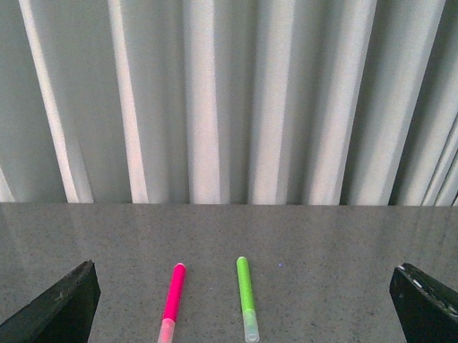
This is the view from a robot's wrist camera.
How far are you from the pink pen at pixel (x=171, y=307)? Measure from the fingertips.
It's 0.355 meters.
